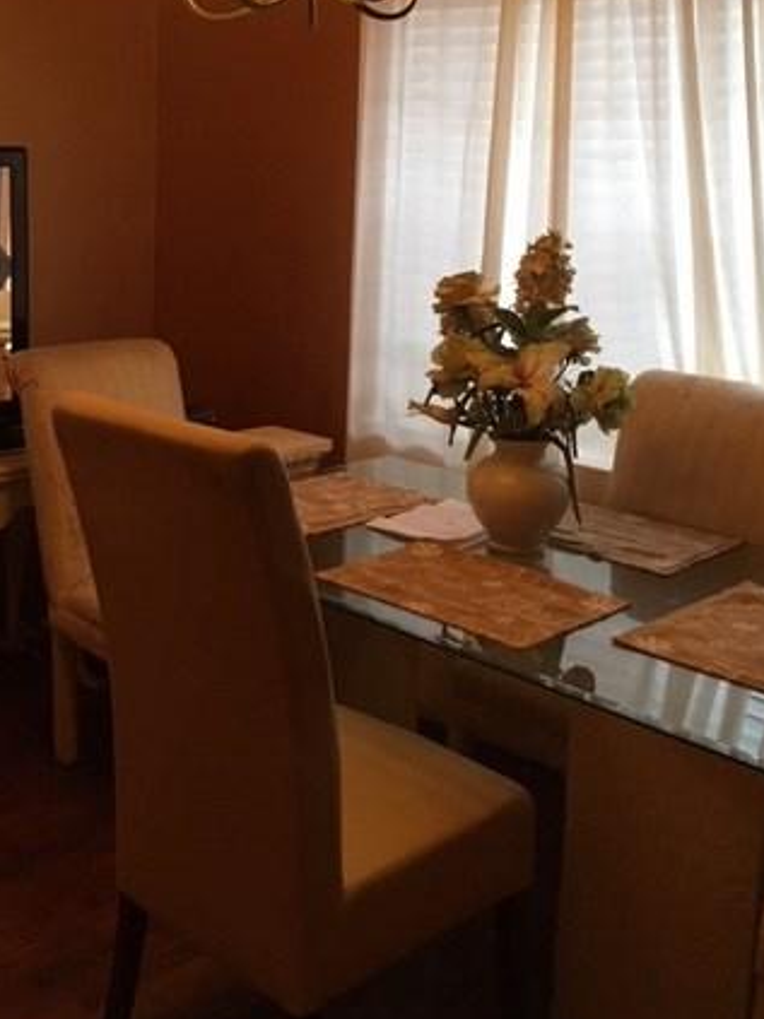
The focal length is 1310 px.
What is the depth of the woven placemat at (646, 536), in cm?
234.2
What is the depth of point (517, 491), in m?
2.266
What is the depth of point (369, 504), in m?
2.568
